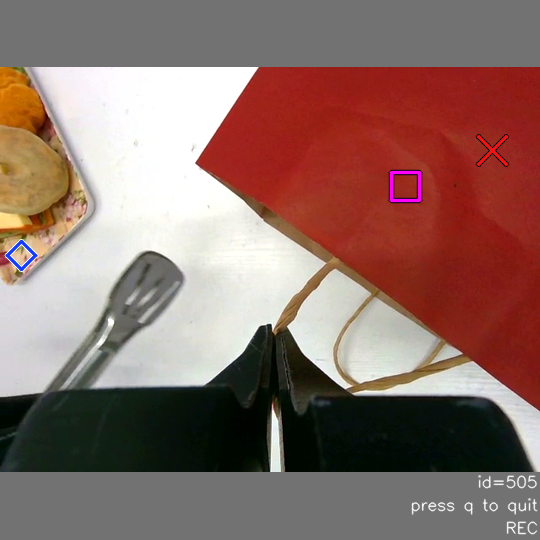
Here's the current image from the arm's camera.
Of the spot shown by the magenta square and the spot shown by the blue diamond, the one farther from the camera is the spot shown by the blue diamond.
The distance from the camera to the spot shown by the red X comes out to 152mm.
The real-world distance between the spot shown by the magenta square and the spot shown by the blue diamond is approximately 573mm.
